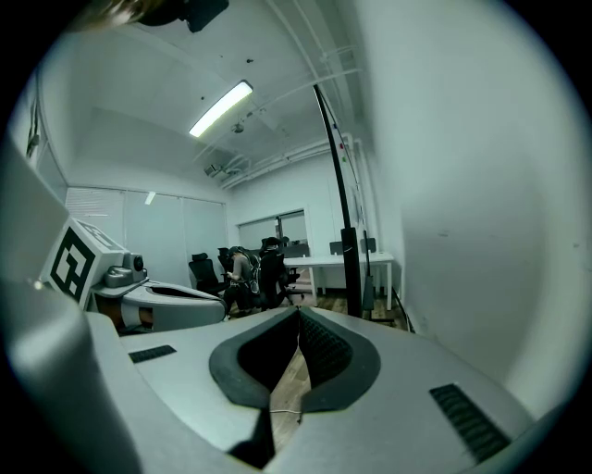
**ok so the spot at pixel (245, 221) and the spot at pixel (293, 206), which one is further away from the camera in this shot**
spot at pixel (245, 221)

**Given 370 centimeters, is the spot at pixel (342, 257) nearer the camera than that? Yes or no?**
yes

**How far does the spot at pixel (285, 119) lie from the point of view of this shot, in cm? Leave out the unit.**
241

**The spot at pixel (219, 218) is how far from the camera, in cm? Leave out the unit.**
340

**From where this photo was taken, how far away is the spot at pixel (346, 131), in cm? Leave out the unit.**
248

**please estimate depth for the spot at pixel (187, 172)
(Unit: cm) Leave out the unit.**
269

